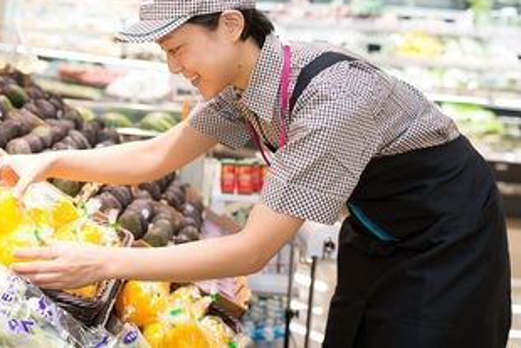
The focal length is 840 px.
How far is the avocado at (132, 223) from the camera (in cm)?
264.6
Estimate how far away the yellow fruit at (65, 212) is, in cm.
197.6
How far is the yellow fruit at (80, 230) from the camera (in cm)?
192.4
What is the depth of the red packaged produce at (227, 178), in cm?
378.1
